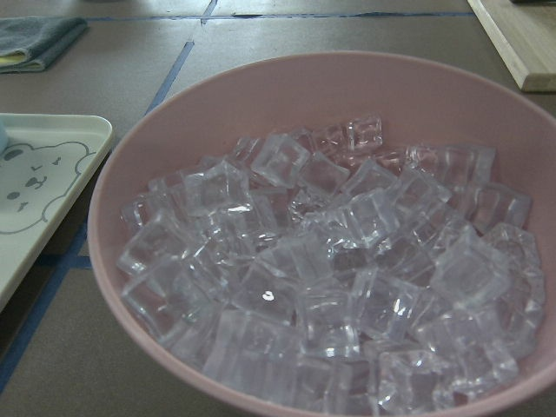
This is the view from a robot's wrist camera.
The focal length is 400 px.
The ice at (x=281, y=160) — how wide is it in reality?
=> 0.026 meters.
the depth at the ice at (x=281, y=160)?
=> 0.230 meters.
